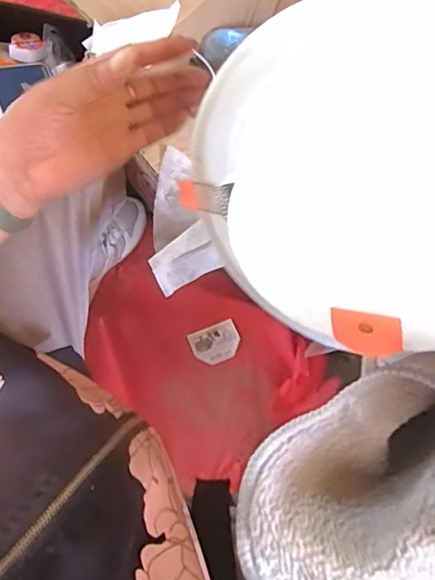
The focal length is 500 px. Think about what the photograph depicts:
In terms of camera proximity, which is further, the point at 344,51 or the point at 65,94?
the point at 65,94

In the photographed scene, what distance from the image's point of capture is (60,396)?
310mm

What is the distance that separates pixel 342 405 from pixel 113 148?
0.202 metres

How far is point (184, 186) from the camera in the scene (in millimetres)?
459

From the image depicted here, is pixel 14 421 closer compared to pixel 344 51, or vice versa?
pixel 344 51

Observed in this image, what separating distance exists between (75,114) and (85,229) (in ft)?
0.678

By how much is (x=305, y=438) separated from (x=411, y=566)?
47 millimetres

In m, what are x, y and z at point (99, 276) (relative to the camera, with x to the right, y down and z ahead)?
(-0.191, -0.025, 0.805)

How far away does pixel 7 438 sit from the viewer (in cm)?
27.3

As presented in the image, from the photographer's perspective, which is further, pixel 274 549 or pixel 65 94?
pixel 65 94

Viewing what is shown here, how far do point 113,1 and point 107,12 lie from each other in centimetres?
2.0

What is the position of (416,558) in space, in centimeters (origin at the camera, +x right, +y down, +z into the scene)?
(6.2, 8.6, 23.0)

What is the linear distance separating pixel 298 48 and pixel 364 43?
0.029m

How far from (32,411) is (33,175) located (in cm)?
13.7

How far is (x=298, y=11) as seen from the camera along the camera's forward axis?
0.227 meters

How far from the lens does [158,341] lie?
2.931ft

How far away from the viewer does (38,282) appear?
1.472ft

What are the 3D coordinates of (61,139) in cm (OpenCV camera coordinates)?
(-9.6, -9.3, 29.0)

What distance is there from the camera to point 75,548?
0.853 feet

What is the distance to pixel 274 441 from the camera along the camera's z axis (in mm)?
246

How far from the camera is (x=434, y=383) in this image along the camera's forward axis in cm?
23.6
